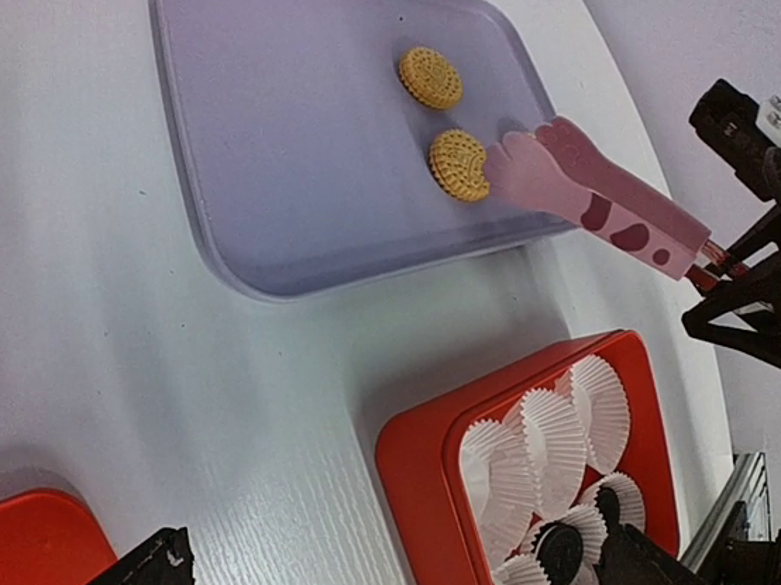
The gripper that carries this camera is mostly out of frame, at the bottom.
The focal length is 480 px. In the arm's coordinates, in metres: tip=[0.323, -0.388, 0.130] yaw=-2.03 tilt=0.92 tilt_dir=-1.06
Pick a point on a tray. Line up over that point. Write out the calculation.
Tray: at (271, 198)
Going straight down, the gripper lands at: (228, 501)
Offset right in the image ≈ 0.008 m
Offset up in the image ≈ 0.142 m
Image right, in the arm's axes = (cos(yaw), sin(yaw)) = (cos(-2.03), sin(-2.03)) = (-0.443, -0.896)
Image up, in the arm's axes = (-sin(yaw), cos(yaw)) = (0.896, -0.443)
Move = offset right × image right + offset up × image up = 0.008 × (-0.443, -0.896) + 0.142 × (0.896, -0.443) = (0.124, -0.070) m
Target = tip + move = (0.323, -0.388) + (0.124, -0.070) = (0.447, -0.458) m
Length of the move = √(0.124² + (-0.070)²) = 0.142 m
Lined up to begin with (within 0.02 m)? 0.142 ≥ 0.02, so no
